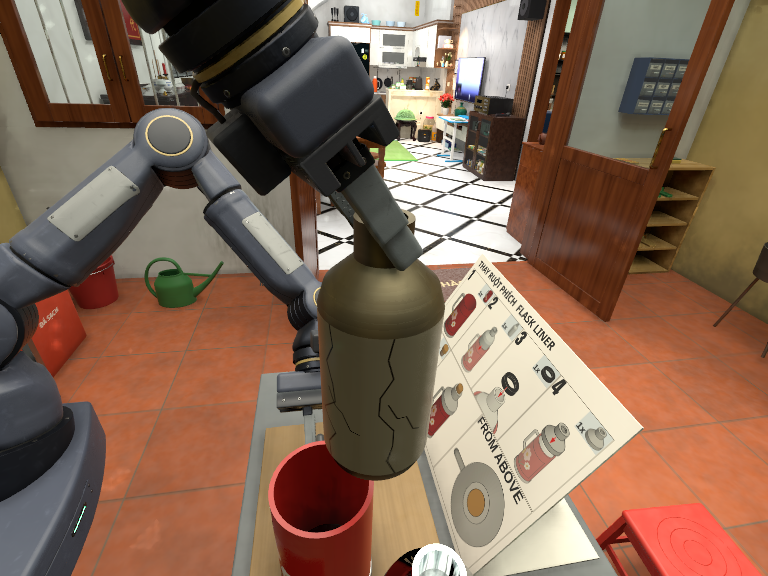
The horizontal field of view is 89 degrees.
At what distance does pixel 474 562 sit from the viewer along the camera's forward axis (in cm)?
49.5

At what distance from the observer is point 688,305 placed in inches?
102.37

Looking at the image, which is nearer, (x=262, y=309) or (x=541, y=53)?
(x=262, y=309)

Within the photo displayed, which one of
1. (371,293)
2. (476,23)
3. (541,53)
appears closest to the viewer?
(371,293)

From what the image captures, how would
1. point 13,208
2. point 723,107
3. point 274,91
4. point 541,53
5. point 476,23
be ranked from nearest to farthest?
point 274,91
point 13,208
point 723,107
point 541,53
point 476,23

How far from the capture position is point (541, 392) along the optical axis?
51.1cm

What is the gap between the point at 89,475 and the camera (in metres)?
0.531

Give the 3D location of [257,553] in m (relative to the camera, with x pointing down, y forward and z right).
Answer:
(0.349, 0.512, -0.166)

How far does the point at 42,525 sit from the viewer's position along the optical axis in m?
0.443

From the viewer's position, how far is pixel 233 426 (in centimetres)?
160.5

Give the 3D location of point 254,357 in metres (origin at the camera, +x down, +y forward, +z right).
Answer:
(0.353, 1.982, -0.659)

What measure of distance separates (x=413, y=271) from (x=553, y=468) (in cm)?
34.1

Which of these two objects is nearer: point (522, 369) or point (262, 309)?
point (522, 369)

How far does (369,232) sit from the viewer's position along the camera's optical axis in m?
0.249

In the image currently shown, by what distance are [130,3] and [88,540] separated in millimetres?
1606

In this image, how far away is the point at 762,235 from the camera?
7.995 feet

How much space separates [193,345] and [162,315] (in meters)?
0.396

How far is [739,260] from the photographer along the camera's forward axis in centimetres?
257.7

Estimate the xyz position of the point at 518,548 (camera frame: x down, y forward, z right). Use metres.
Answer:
(0.358, 0.536, 0.185)

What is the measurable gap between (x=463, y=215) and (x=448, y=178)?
5.043 feet

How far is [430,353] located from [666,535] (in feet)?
3.944

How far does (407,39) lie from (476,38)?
3.266 m
